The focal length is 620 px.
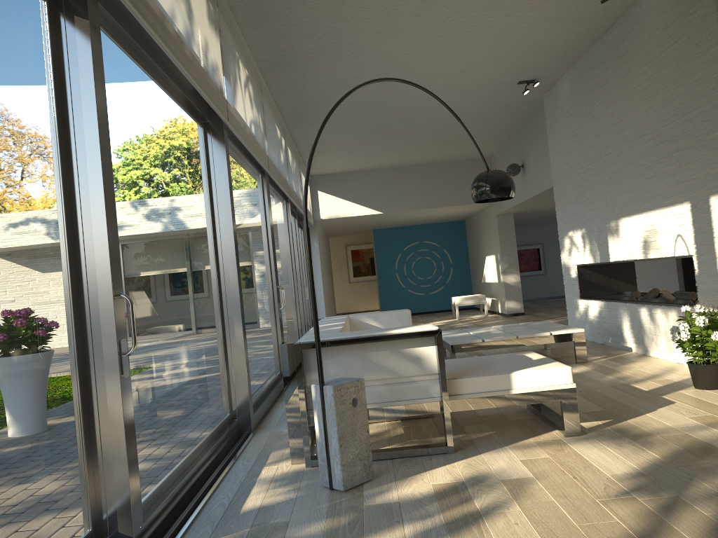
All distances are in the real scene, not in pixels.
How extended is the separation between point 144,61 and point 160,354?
1.41 m

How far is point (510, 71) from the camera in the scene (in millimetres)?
6753

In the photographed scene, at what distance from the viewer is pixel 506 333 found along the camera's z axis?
5948 millimetres

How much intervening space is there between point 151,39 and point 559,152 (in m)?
5.63

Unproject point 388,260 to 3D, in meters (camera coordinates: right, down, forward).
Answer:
(0.73, 0.00, 15.26)

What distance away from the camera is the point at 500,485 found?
2663 millimetres

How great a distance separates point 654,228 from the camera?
5293mm

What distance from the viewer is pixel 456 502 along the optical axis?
2.52 metres

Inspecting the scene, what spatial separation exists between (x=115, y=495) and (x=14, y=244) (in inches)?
38.5

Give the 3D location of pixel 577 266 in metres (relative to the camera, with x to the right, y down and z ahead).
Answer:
(2.57, 0.07, 7.31)

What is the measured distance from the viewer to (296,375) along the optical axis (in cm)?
331

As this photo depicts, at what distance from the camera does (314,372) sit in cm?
331

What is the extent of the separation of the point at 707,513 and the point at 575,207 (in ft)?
17.5

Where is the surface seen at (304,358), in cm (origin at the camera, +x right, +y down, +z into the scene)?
(-29, 52, 331)

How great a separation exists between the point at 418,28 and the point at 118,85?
3345 millimetres

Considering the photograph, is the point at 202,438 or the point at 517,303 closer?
the point at 202,438

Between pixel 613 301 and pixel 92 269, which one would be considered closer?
pixel 92 269

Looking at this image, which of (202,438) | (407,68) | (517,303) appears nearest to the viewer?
(202,438)

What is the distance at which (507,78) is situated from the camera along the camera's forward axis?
699 cm

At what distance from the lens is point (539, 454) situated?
10.0 ft

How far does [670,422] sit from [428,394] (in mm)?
1333

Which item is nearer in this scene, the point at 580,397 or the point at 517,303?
the point at 580,397

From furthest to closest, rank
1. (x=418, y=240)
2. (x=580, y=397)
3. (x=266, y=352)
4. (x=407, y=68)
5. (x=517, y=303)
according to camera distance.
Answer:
(x=418, y=240)
(x=517, y=303)
(x=407, y=68)
(x=266, y=352)
(x=580, y=397)
